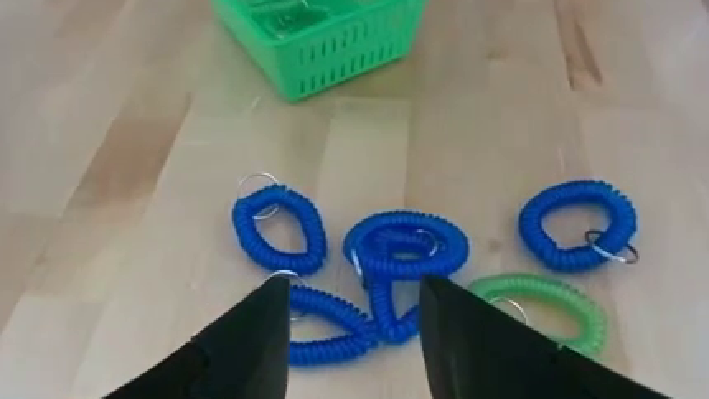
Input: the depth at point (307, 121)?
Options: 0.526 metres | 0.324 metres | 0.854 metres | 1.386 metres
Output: 0.324 metres
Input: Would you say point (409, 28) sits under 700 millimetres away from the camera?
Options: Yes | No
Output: Yes
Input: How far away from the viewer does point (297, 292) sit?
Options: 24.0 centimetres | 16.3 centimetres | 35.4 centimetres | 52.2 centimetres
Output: 24.0 centimetres
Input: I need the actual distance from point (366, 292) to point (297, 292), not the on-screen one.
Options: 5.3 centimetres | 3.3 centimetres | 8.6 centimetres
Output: 3.3 centimetres
